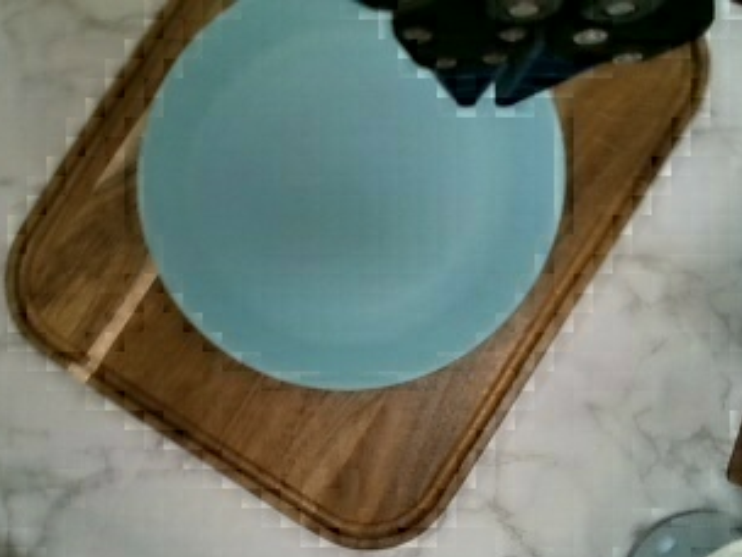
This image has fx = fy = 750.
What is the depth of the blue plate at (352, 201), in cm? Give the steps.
Real size ≈ 24.7 cm
Opposite edges: (153, 110), (523, 293)
Apparent size = sqrt((523 - 153)^2 + (293 - 110)^2) = 413 px
Distance from the camera = focal length * real size / apparent size = 750 * 24.7 / 413 = 44.9 cm
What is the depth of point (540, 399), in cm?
46.6
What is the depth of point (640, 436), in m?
0.464
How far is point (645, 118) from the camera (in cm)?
46.1
